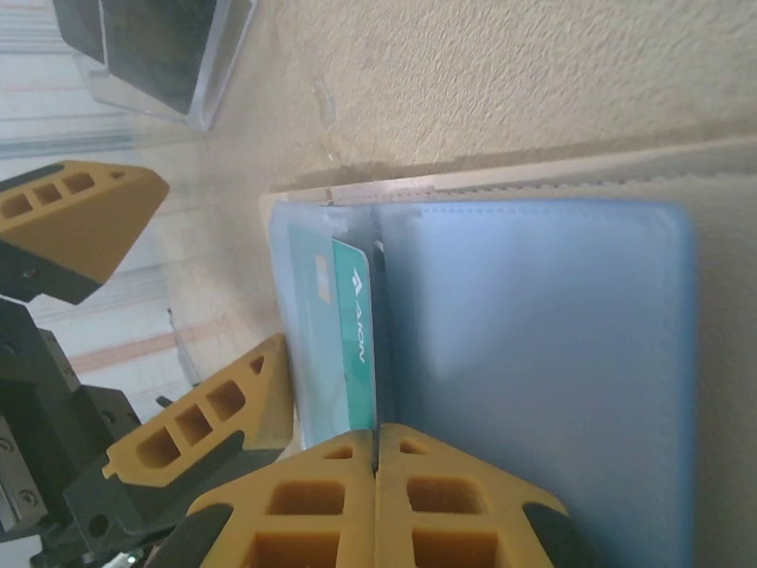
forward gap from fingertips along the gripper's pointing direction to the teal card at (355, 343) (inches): 0.7
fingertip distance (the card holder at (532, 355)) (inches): 1.6
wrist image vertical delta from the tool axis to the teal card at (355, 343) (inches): 0.6 up
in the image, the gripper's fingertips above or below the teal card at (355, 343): below
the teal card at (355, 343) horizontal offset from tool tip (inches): 0.2 to the left
